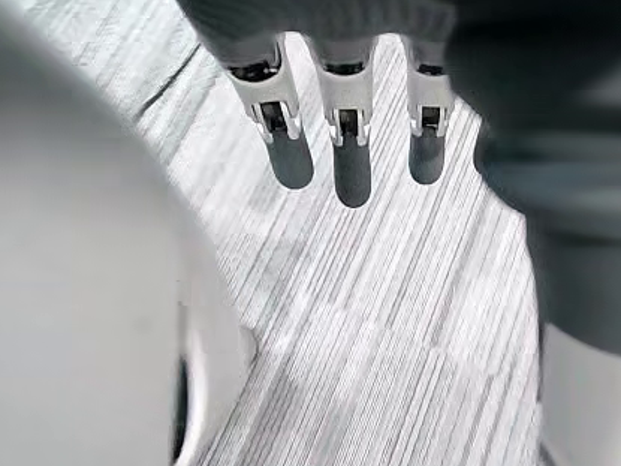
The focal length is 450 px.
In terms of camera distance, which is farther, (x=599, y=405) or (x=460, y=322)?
(x=460, y=322)

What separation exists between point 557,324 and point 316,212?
53.6 cm

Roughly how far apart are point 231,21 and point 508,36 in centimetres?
4.9

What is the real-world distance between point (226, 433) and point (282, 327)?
13.4cm

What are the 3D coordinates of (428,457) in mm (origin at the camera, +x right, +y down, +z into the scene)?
(154, 294, 552)

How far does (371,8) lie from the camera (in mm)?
68

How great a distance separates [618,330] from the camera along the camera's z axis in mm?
59

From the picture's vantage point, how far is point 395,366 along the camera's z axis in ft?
1.875

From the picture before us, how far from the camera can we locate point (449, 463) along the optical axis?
0.556 m

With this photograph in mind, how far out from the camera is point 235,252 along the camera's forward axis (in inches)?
22.13

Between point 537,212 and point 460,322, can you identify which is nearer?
point 537,212

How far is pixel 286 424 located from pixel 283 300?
0.149 m

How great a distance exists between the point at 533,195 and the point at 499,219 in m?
0.657

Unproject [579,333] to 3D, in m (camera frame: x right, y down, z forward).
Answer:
(0.041, 0.015, 0.063)

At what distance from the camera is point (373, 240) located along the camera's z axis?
0.606 meters

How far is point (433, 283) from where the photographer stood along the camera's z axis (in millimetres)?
612

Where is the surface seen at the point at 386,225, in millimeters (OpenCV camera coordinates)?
(106, -10, 616)

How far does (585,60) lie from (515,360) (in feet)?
2.157

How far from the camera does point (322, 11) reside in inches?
2.85

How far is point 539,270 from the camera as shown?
0.058 metres

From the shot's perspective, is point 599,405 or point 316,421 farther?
point 316,421
